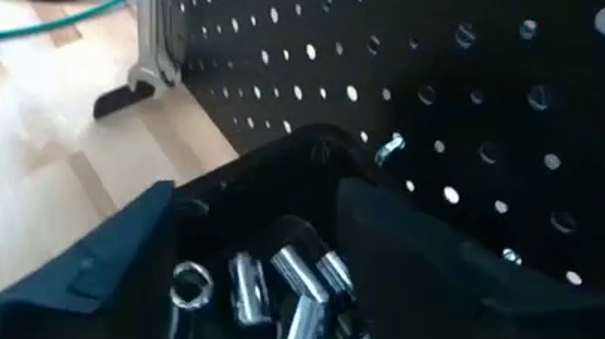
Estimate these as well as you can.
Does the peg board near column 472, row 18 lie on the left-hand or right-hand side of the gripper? Right.
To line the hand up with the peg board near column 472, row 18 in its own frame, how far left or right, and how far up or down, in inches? 2.2 in right, 1.4 in up.
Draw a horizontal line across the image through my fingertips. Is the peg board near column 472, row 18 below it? No.
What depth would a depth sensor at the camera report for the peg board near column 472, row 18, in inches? 5.2 in.
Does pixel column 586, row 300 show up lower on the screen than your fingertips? Yes.
